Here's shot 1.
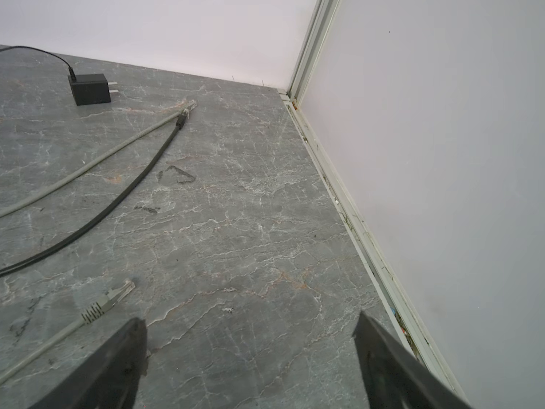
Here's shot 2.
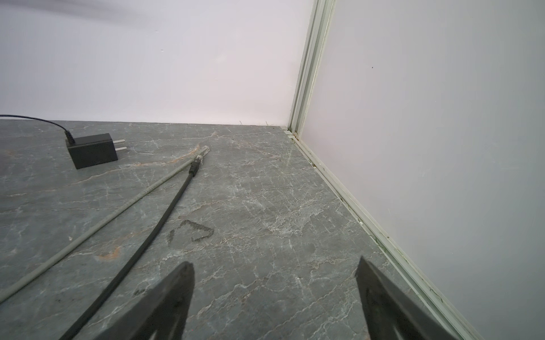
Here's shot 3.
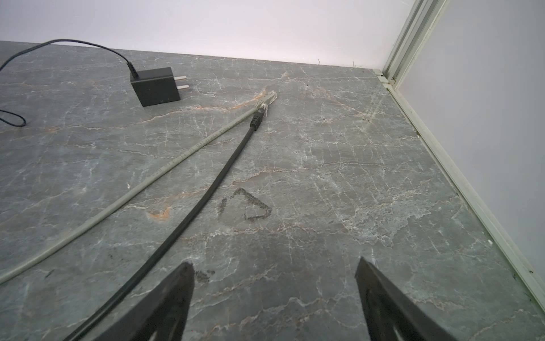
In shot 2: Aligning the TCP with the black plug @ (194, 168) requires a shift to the left.
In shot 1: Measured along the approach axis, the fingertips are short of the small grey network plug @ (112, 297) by 9 cm.
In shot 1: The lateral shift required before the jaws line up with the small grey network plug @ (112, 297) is 12 cm left.
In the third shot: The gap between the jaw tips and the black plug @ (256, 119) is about 19 cm.
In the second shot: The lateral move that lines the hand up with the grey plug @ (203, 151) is 13 cm left.
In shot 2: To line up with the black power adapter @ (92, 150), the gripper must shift left.
